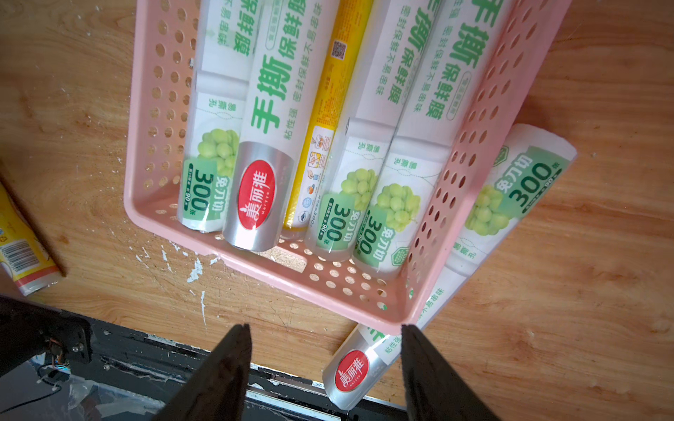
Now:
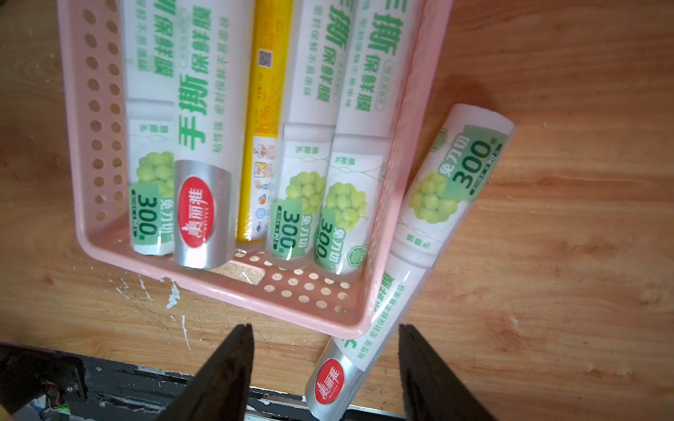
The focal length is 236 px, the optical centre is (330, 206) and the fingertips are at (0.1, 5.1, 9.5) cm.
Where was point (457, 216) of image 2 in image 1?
[505, 232]
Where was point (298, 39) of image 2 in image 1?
[379, 36]
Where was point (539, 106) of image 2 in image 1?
[592, 135]
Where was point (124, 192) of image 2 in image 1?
[172, 163]
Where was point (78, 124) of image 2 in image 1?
[142, 88]
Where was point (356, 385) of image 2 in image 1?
[378, 377]
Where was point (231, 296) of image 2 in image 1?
[278, 280]
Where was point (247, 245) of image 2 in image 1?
[288, 231]
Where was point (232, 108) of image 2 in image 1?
[307, 97]
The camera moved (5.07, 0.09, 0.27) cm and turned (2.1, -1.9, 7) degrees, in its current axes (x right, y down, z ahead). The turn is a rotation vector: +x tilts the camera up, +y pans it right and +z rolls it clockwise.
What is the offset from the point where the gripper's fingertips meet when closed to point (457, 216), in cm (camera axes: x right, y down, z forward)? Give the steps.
Match in image 1: (505, 232)
Lens distortion: small
With the camera's turn undone = (505, 232) rotated by (-2.1, 1.9, -7) degrees = (520, 219)
Disparity in x = 520 - 457 = 63 px
Pixels from centre = 520 - 330 = 190 px
Depth = (focal length × move right - pixels from centre × move ahead) / disparity = (236 × 5.07 - 190 × 0.27) / 63 = (1196.52 - 51.3) / 63 = 1145.22 / 63 = 18.2 cm
Right of the camera = (x - centre x) × depth / focal length = (457 - 330) × 18.2 / 236 = 9.8 cm
Down from the camera = (y - centre y) × depth / focal length = (216 - 206) × 18.2 / 236 = 0.8 cm
From the fingertips = (right, down, depth) - fingertips = (9.8, 0.8, 18.2) - (0.1, 5.1, 9.5) = (9.7, -4.3, 8.7) cm
Between the fingers? no
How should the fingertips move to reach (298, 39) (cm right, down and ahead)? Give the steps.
Match in image 1: (379, 36)
Lens distortion: small
With the camera's turn undone = (379, 36) rotated by (-2.1, 1.9, -7) degrees = (366, 43)
Disparity in x = 366 - 298 = 68 px
Pixels from centre = 366 - 330 = 36 px
Depth = (focal length × move right - pixels from centre × move ahead) / disparity = (236 × 5.07 - 36 × 0.27) / 68 = (1196.52 - 9.72) / 68 = 1186.8 / 68 = 17.5 cm
Right of the camera ≈ -2.4 cm
Down from the camera ≈ -11.5 cm
From the fingertips = (right, down, depth) - fingertips = (-2.4, -11.5, 17.5) - (0.1, 5.1, 9.5) = (-2.5, -16.6, 8.0) cm
Between the fingers? no
